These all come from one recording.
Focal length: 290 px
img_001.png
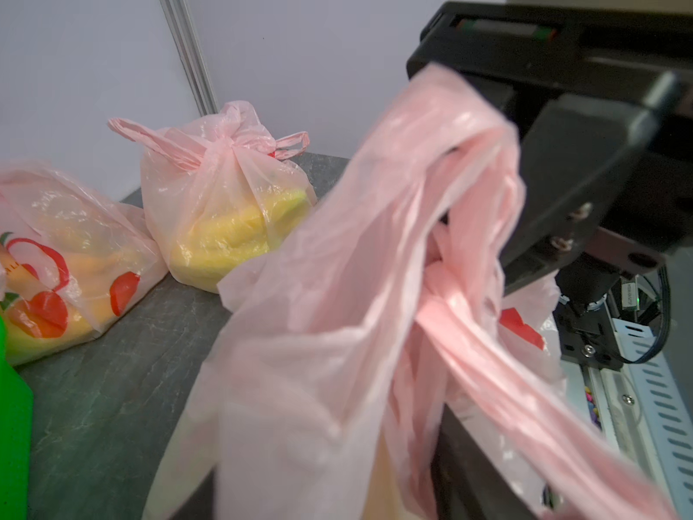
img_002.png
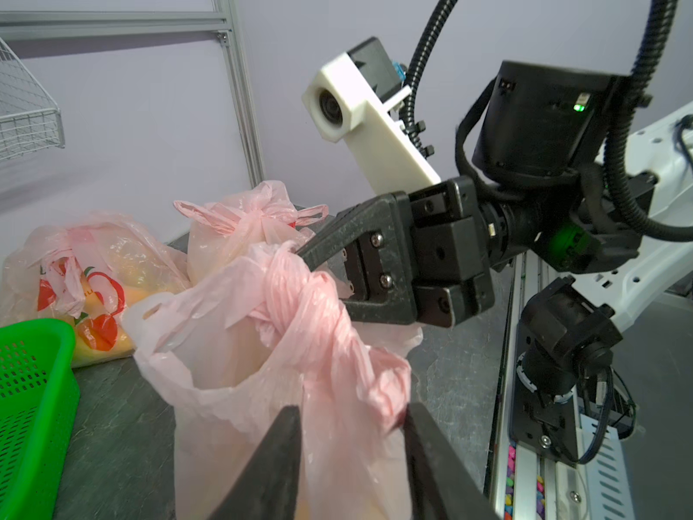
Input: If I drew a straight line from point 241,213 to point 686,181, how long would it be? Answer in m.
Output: about 0.483 m
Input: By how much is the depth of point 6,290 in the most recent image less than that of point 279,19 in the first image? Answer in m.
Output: 0.185 m
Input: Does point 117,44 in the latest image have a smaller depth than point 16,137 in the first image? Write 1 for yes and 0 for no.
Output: 0
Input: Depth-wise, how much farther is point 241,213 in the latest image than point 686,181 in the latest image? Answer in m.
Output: about 0.223 m
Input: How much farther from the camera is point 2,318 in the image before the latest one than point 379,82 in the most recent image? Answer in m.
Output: 0.117 m
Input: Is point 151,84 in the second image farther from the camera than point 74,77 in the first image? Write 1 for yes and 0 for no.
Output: 1
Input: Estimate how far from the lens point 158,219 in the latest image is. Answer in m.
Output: about 0.673 m
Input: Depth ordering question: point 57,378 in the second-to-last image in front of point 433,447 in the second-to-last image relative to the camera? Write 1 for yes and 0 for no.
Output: 0
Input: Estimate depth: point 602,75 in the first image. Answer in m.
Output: about 0.065 m
